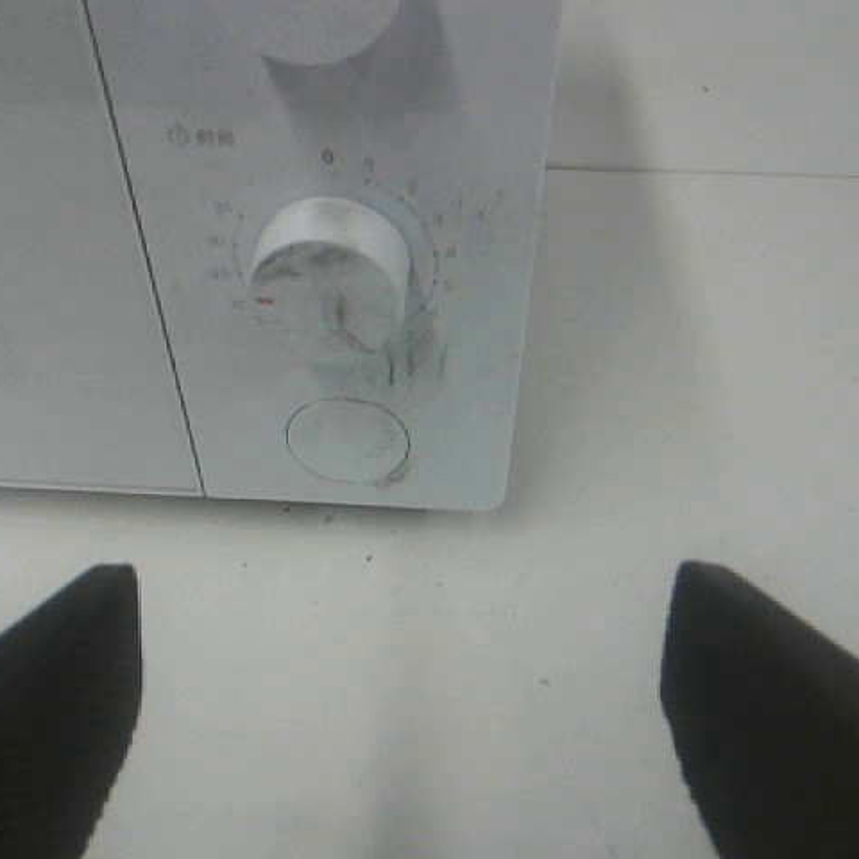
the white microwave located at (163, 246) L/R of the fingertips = Left.
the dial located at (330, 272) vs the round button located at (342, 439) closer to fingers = The dial.
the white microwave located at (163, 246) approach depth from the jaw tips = 11.3 cm.
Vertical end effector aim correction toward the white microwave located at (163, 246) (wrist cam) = Up.
